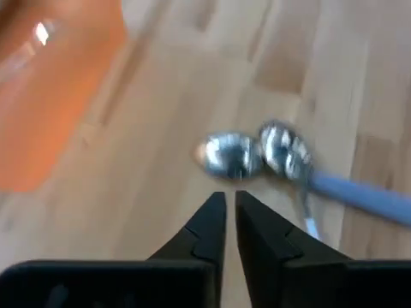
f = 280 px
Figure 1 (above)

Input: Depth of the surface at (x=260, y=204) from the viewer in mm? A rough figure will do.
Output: ~91 millimeters
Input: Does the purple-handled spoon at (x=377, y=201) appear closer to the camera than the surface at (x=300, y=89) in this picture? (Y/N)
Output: Y
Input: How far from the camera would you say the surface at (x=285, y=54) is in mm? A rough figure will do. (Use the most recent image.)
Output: ~229 millimeters
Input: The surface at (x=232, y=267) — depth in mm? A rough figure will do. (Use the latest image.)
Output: ~169 millimeters
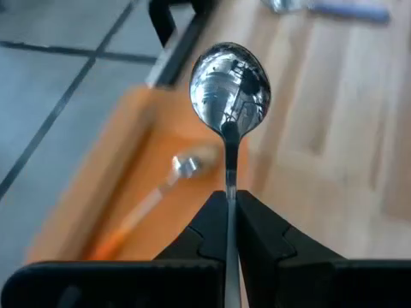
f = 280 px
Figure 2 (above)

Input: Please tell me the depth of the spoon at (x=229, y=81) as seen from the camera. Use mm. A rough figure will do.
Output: ~108 millimeters
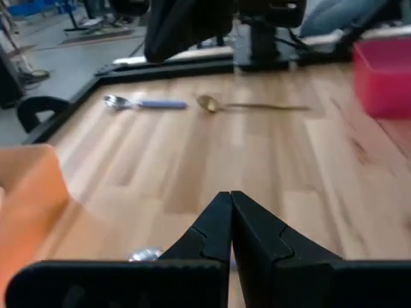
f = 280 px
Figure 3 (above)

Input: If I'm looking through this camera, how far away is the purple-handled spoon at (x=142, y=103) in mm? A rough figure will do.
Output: ~511 millimeters
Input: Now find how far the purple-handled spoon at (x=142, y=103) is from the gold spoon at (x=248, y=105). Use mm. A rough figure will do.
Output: ~195 millimeters
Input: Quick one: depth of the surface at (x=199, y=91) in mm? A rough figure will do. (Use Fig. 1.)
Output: ~221 millimeters
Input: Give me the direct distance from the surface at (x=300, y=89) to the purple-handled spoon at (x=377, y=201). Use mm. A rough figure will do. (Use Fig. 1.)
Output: ~97 millimeters
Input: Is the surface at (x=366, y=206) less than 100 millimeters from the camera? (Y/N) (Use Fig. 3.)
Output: N
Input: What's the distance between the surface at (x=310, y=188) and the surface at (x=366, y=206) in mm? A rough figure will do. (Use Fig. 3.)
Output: ~53 millimeters
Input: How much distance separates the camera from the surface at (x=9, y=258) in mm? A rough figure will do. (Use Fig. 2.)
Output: ~1310 millimeters
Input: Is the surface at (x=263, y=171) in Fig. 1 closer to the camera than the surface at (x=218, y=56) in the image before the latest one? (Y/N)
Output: N
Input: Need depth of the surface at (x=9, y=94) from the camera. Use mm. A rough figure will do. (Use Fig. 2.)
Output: ~1944 millimeters
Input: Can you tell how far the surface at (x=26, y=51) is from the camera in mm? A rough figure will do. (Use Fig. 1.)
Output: ~244 millimeters
